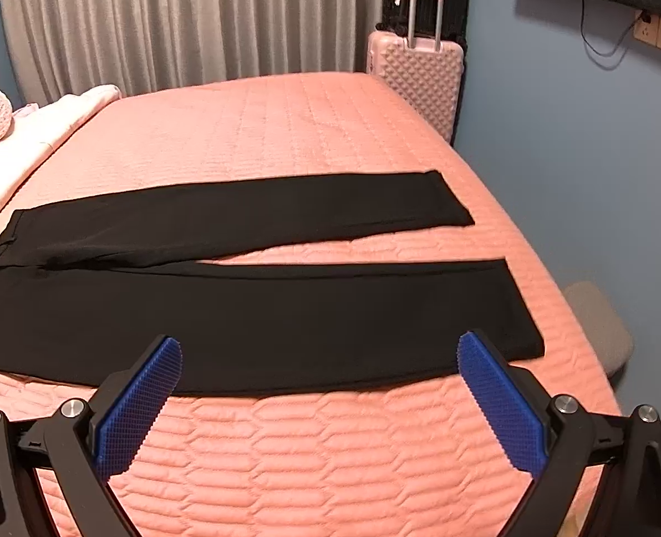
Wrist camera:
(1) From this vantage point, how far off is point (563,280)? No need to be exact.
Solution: Close to 902 millimetres.
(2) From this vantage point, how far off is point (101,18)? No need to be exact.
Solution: Close to 1093 millimetres.
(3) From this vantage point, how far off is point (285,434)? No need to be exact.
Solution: Close to 268 millimetres.
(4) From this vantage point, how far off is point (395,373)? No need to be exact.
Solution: Close to 314 millimetres.
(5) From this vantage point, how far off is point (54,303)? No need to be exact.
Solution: Close to 336 millimetres.
